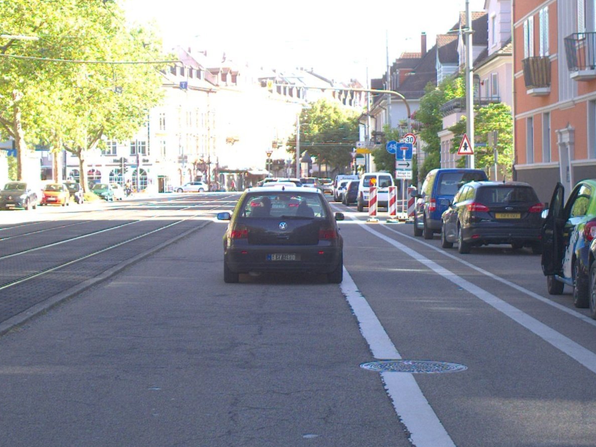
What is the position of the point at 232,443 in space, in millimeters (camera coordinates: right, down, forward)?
(-374, 1248, 9865)

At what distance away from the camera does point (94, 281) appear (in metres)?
23.5

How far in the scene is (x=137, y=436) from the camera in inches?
402

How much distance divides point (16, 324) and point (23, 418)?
6.01 m

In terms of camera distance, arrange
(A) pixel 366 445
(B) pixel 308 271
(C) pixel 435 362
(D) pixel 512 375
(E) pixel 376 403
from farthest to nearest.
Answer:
(B) pixel 308 271
(C) pixel 435 362
(D) pixel 512 375
(E) pixel 376 403
(A) pixel 366 445

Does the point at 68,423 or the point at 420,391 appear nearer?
the point at 68,423

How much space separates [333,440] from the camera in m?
10.1

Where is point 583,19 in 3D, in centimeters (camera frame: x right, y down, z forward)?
(791, -562, 4770)

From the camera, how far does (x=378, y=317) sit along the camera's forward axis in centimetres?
1876

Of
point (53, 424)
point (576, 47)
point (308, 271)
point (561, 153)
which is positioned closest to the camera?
point (53, 424)

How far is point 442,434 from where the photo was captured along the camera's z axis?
10.3 metres

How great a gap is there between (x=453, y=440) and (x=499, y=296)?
1239 cm

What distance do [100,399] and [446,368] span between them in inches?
129

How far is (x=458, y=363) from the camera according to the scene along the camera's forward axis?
1423 cm

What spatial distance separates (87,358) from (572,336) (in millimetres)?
5008

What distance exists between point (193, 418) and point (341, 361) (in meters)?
3.54

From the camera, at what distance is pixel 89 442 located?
9857 mm

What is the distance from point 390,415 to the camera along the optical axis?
1098 cm

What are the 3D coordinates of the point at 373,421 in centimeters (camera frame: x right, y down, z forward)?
(48, 124, 1094)

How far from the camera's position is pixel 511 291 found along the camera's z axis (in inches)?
929

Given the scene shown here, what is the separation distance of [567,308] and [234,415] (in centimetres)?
1006

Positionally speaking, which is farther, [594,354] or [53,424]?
[594,354]

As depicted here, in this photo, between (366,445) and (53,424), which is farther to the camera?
(53,424)
